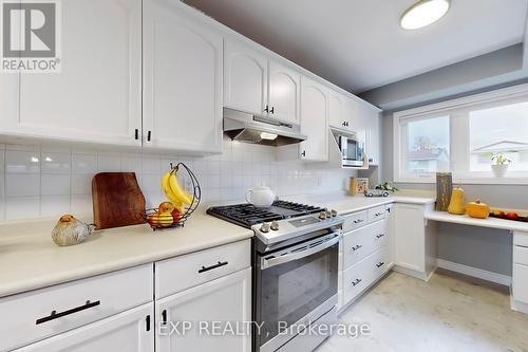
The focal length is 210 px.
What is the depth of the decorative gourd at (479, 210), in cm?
221.0
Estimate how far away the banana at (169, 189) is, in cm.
131.1
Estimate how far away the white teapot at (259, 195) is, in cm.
171.7
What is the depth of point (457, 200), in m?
2.455
